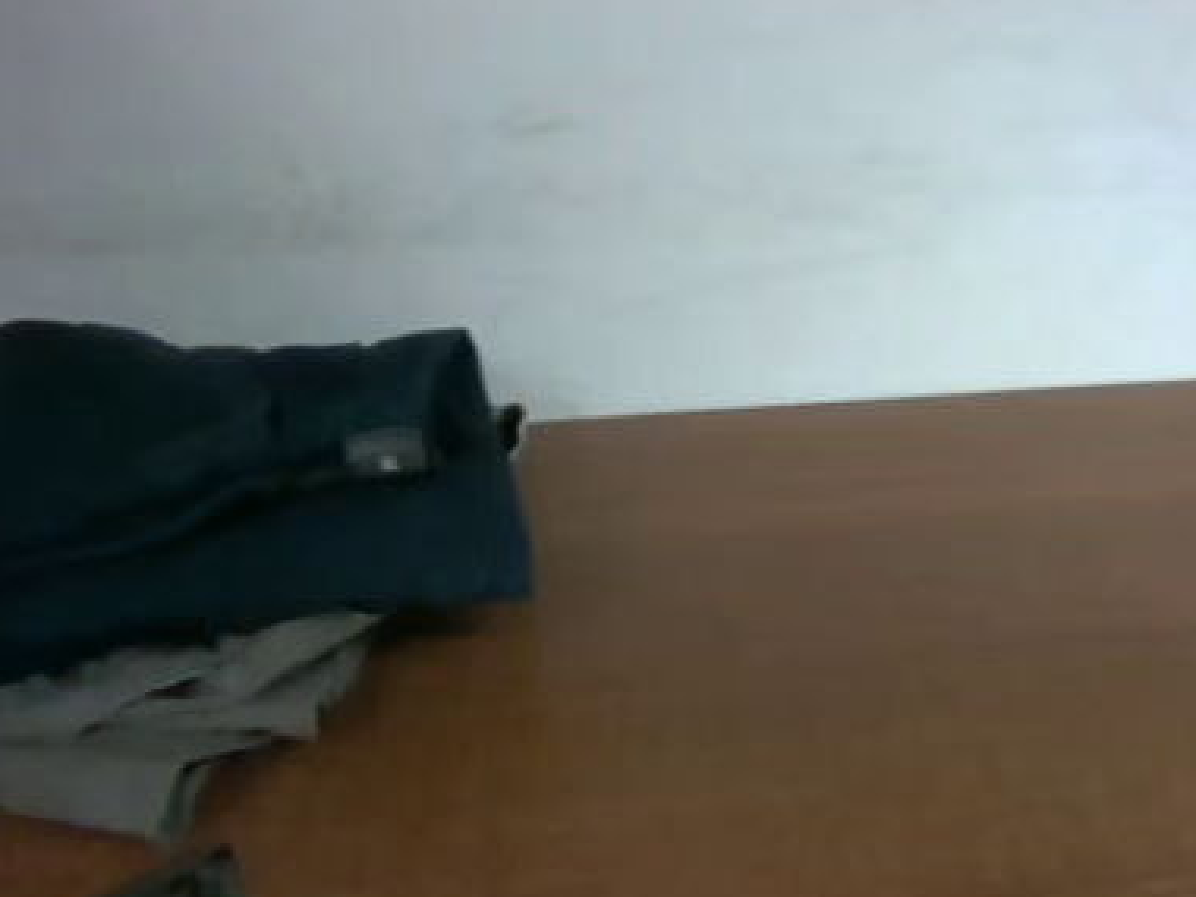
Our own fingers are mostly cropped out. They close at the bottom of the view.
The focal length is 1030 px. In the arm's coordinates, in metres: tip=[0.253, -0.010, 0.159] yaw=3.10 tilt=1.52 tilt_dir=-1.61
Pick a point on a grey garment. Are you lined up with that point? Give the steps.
Grey garment: pixel (80, 747)
Where the gripper would land, going straight down: below the image
Gap right in the image ~ -0.232 m
Gap up in the image ~ 0.197 m
Image right, in the arm's axes = (cos(yaw), sin(yaw)) = (cos(3.10), sin(3.10)) = (-0.999, 0.042)
Image up, in the arm's axes = (-sin(yaw), cos(yaw)) = (-0.042, -0.999)
Move = gap right * image right + gap up * image up = -0.232 * (-0.999, 0.042) + 0.197 * (-0.042, -0.999) = (0.223, -0.207) m
Goal = tip + move = (0.253, -0.010) + (0.223, -0.207) = (0.476, -0.217) m
Distance to move = sqrt(0.223**2 + (-0.207)**2) = 0.304 m
Lined up (within 0.02 m)? 0.304 >= 0.02, so no
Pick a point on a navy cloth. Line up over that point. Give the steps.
Navy cloth: pixel (130, 492)
Where the gripper would land, going straight down: below the image
Gap right in the image ~ -0.231 m
Gap up in the image ~ 0.263 m
Image right, in the arm's axes = (cos(yaw), sin(yaw)) = (cos(3.10), sin(3.10)) = (-0.999, 0.042)
Image up, in the arm's axes = (-sin(yaw), cos(yaw)) = (-0.042, -0.999)
Move = gap right * image right + gap up * image up = -0.231 * (-0.999, 0.042) + 0.263 * (-0.042, -0.999) = (0.220, -0.272) m
Goal = tip + move = (0.253, -0.010) + (0.220, -0.272) = (0.473, -0.282) m
Distance to move = sqrt(0.220**2 + (-0.272)**2) = 0.350 m
Lined up before the move (within 0.02 m)? 0.350 >= 0.02, so no
